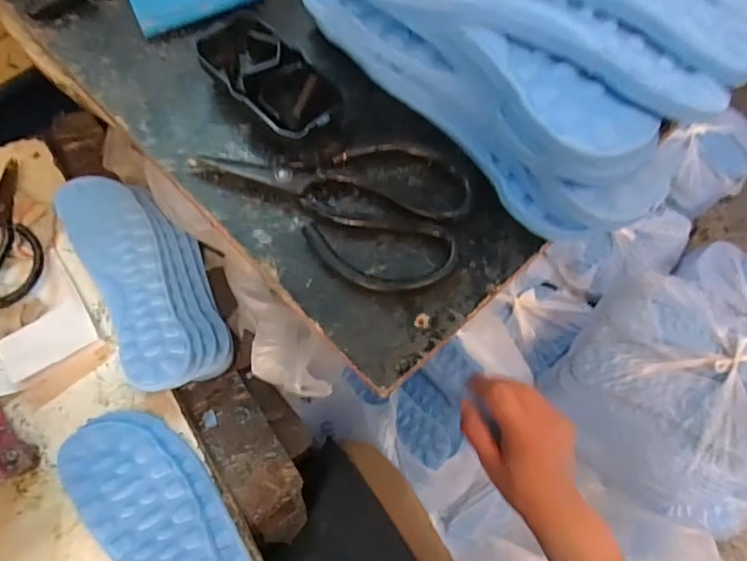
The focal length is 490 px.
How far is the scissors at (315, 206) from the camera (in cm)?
31.5
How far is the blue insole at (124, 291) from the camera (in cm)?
46.5
